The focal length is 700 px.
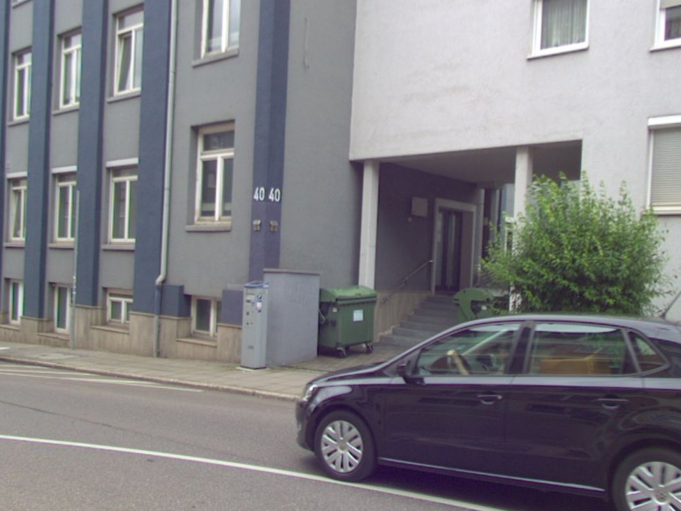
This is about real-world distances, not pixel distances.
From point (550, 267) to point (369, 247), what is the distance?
6.64 m

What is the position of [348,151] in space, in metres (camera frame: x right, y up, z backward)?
(0.17, 2.35, -16.31)

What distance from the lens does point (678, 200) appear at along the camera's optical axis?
38.6ft

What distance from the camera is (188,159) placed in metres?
16.2

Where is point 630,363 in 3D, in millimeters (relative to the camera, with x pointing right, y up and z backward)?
(1917, -695, -4620)

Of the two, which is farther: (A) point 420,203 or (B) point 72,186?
(B) point 72,186

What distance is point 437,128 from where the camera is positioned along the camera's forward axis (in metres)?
14.8

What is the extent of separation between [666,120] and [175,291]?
10661 mm

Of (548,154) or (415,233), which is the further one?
(415,233)

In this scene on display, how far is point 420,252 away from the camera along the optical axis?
18715 millimetres

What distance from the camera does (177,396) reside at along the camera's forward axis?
440 inches

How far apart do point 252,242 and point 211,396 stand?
158 inches

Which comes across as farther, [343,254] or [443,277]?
[443,277]

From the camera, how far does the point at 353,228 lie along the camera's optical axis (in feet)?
54.2

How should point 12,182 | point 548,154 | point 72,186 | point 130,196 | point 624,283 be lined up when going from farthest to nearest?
point 12,182, point 72,186, point 130,196, point 548,154, point 624,283

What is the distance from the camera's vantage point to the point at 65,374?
14569mm

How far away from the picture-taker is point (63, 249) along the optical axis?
19.8 m

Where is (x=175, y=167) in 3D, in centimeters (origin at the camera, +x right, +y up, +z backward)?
(-391, 201, -1653)

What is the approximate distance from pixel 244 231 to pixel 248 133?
2.02 m

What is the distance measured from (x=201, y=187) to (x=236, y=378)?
17.7ft

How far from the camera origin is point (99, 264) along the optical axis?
60.9 ft

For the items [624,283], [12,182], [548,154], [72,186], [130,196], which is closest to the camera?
[624,283]

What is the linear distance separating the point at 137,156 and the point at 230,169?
7.63ft
